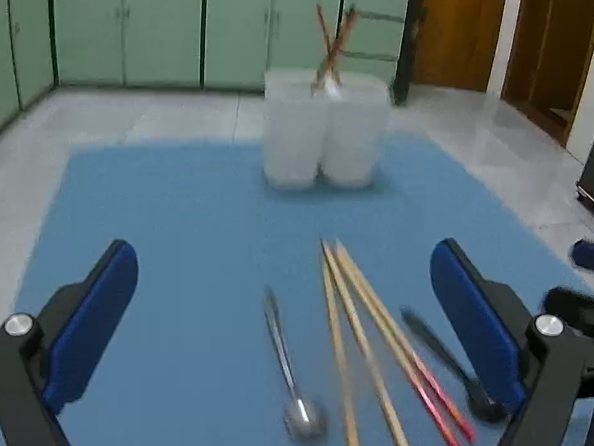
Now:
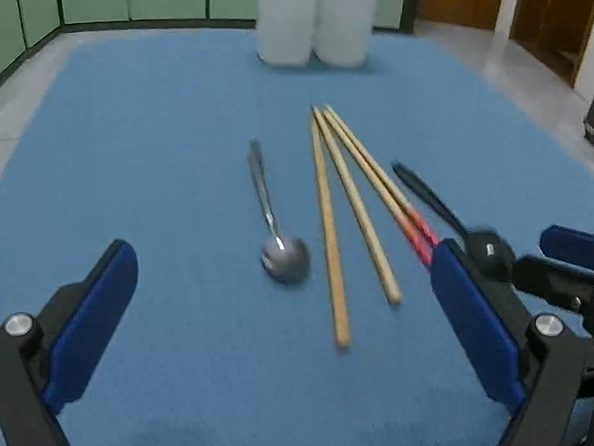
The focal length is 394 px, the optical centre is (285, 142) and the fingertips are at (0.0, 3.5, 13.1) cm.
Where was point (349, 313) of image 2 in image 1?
out of view
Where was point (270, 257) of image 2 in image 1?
[293, 421]
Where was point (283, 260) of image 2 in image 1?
[305, 426]
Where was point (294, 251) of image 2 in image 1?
[315, 417]
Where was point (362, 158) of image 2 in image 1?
[373, 306]
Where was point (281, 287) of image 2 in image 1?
out of view
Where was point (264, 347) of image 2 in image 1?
out of view
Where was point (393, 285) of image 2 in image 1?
[402, 439]
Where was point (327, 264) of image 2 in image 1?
[343, 417]
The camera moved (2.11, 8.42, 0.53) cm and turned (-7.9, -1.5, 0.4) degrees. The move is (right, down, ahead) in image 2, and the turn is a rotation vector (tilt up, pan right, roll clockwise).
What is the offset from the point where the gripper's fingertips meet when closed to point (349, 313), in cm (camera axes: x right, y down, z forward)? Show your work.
In image 1: out of view, so can't triangulate
Estimated depth ≈ 20.7 cm
Right of the camera ≈ 3.6 cm
Down from the camera ≈ 9.7 cm
Offset = (right, down, depth) − fingertips = (3.6, 9.7, 20.7) − (0.0, 3.5, 13.1) = (3.6, 6.2, 7.6) cm
Between the fingers? no
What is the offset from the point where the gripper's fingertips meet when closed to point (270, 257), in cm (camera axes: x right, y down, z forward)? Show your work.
In image 1: (293, 421)
Lens distortion: too large to triangulate
Estimated depth ≈ 23.1 cm
Right of the camera ≈ -0.9 cm
Down from the camera ≈ 7.0 cm
Offset = (right, down, depth) − fingertips = (-0.9, 7.0, 23.1) − (0.0, 3.5, 13.1) = (-0.9, 3.5, 10.0) cm
Between the fingers? no
